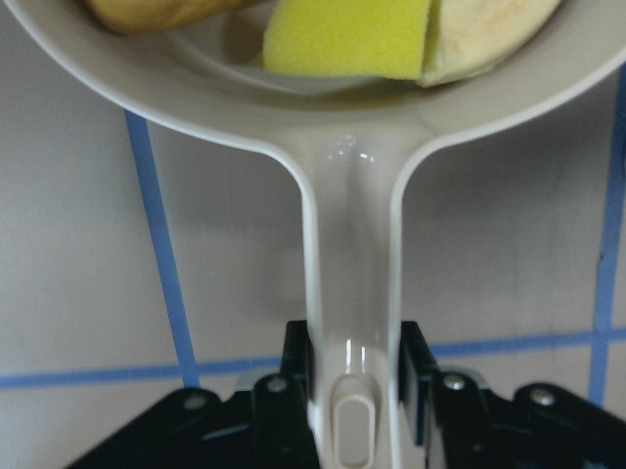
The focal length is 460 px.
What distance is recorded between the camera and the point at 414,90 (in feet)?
0.588

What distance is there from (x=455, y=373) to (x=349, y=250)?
54mm

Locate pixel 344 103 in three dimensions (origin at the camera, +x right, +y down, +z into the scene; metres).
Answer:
(0.009, -0.051, 0.180)

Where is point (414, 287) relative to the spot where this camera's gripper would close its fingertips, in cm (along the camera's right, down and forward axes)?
(3.9, -1.0, 8.5)

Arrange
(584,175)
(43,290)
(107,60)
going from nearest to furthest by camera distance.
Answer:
(107,60) → (584,175) → (43,290)

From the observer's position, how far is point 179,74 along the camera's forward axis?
170mm

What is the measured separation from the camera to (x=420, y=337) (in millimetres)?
139

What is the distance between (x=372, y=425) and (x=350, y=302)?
0.138ft

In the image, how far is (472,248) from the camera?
238 mm

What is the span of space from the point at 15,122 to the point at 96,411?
0.550 feet

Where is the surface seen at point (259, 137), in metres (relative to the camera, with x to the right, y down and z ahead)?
(-0.019, -0.030, 0.142)

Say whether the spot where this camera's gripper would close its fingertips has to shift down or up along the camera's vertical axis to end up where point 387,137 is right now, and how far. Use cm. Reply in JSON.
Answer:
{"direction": "up", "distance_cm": 7.0}

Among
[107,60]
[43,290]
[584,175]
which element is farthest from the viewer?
[43,290]

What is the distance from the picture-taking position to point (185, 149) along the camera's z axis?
224 mm

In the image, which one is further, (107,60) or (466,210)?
(466,210)

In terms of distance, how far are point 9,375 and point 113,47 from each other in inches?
8.34

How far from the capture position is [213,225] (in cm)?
23.5

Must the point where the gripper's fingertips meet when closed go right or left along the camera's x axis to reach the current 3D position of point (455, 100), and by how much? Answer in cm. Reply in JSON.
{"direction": "right", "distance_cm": 3.6}

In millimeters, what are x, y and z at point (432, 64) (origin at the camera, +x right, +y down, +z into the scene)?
(41, -62, 168)

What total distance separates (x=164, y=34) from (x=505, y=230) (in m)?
0.182

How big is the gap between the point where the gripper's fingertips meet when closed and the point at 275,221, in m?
0.094

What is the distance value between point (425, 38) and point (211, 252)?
0.477 feet

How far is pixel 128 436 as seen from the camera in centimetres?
9.1

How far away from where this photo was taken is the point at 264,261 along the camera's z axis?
0.241 m

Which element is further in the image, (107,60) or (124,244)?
(124,244)

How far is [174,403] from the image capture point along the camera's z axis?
102 mm

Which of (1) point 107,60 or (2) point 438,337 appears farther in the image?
(2) point 438,337
